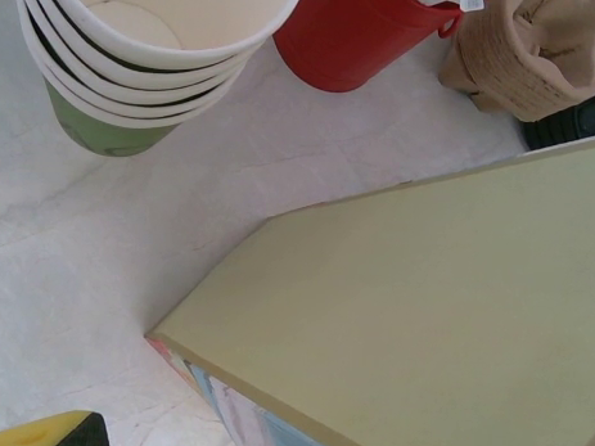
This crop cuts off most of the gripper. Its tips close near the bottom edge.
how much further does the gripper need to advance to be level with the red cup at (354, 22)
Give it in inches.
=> 9.7 inches
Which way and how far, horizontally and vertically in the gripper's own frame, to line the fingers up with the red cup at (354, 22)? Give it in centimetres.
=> 4.3 centimetres right / 6.1 centimetres up
